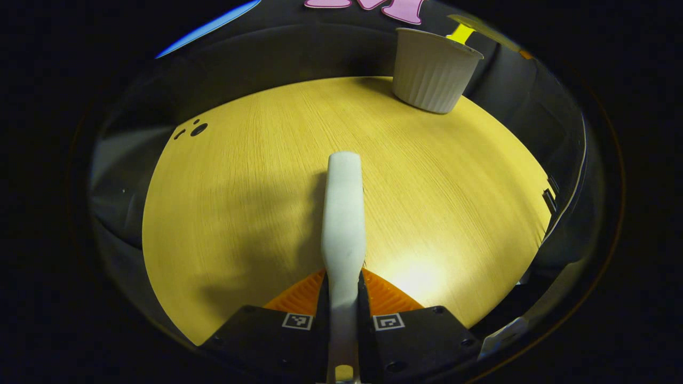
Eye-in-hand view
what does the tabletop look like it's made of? it looks like wood, or something with a wood finish.
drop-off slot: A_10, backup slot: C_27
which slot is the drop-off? the drop-off slot is A_10.
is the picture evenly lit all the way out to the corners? no, the corners are black and the view only shows up inside a rounded area.
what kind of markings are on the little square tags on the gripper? they have black and white blocky patterns, like fiducial markers.
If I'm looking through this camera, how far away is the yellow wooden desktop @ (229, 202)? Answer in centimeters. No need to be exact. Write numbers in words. Eighteen centimetres
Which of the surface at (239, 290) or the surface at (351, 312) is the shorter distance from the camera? The surface at (351, 312)
